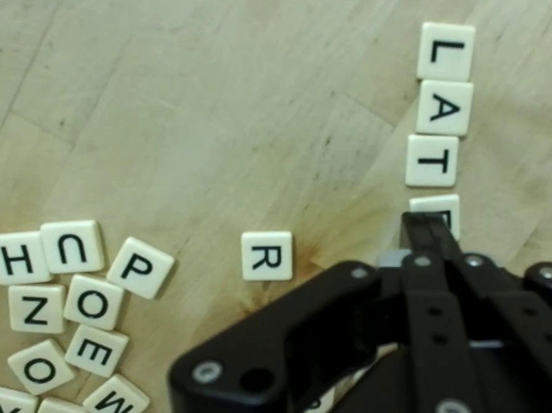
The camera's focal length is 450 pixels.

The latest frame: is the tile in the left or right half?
Left
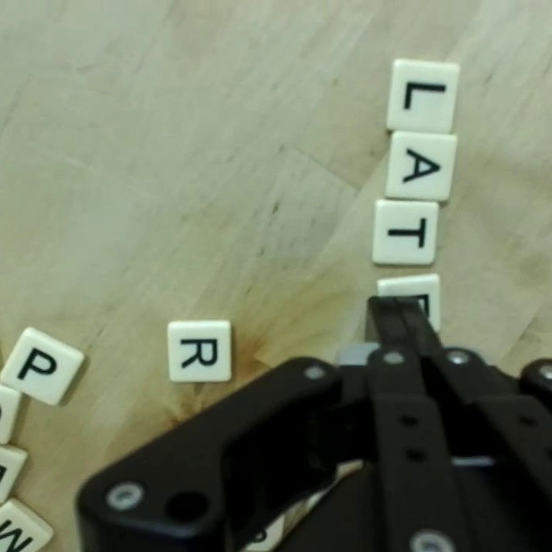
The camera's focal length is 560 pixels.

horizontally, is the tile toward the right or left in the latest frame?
Left
